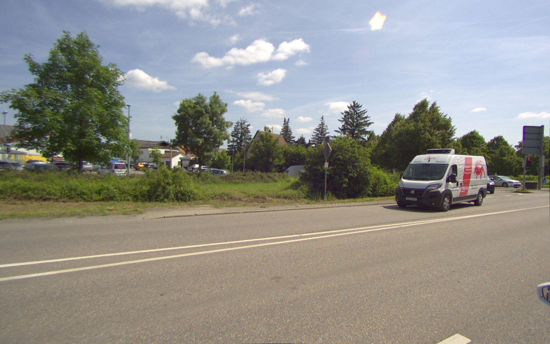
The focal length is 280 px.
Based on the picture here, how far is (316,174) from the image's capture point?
847 inches

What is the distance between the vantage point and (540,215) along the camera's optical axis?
10.2 m

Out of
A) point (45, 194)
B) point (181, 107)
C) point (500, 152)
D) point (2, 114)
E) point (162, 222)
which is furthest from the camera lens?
point (500, 152)

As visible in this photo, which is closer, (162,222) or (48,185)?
(162,222)

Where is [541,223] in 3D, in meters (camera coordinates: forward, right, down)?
(8.71, 8.17, 1.47)

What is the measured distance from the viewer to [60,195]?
1258cm

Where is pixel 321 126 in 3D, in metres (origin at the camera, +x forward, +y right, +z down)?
(70.51, 11.15, -11.32)

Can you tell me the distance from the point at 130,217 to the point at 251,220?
3.64m

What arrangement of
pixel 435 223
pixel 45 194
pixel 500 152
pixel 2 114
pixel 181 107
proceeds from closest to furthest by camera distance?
pixel 435 223 → pixel 45 194 → pixel 181 107 → pixel 2 114 → pixel 500 152

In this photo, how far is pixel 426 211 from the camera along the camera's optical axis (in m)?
10.8

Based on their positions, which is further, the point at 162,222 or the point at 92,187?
the point at 92,187

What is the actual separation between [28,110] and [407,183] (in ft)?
69.0

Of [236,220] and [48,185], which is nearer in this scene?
[236,220]

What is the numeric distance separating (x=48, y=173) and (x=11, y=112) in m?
5.26

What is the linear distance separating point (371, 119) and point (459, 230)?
2413 inches

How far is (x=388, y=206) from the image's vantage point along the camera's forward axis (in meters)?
12.4

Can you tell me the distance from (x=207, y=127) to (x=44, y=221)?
18.2m

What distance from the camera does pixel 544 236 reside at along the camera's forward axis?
686 cm

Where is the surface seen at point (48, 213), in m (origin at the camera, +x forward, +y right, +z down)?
(8.74, -7.09, 1.19)

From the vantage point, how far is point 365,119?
67.1 meters

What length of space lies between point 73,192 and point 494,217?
17085mm

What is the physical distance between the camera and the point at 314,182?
70.6ft

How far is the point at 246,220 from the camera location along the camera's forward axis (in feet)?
27.6
